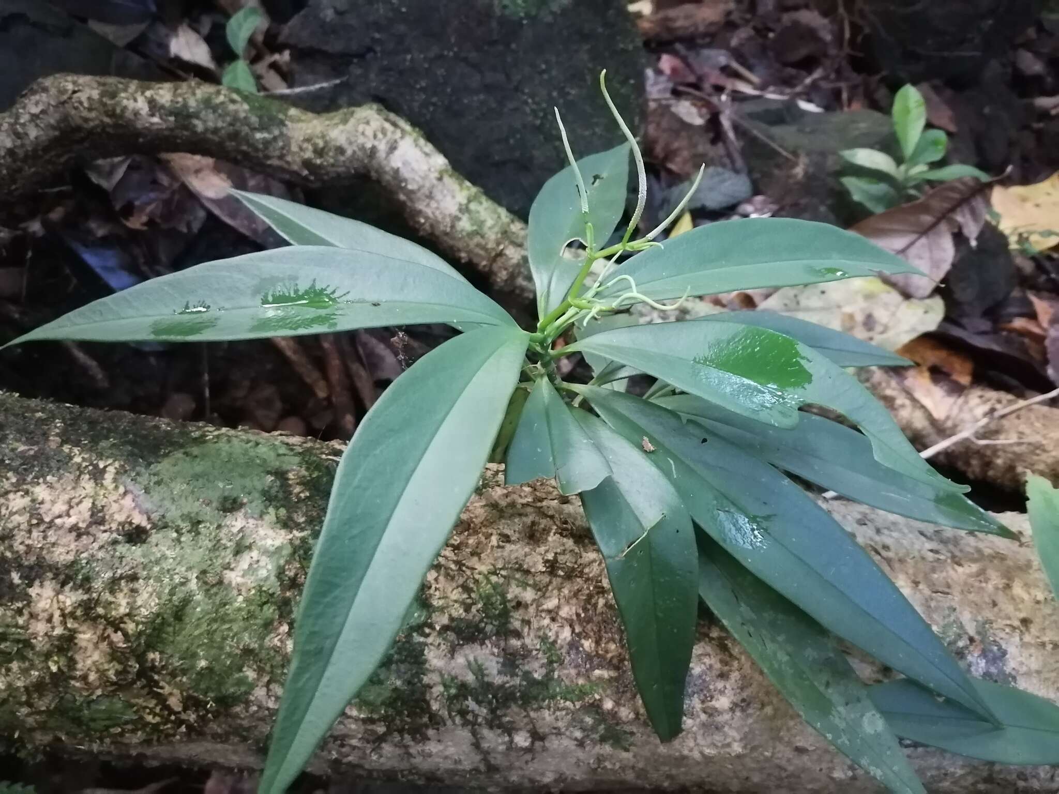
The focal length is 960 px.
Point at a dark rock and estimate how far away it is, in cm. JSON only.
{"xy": [980, 276], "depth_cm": 47.3}
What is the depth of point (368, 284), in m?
0.246
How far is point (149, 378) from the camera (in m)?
0.402
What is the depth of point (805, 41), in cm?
63.3
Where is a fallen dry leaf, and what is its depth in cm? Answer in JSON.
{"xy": [860, 310], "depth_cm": 44.0}
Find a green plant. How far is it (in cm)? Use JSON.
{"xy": [913, 165], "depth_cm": 48.1}
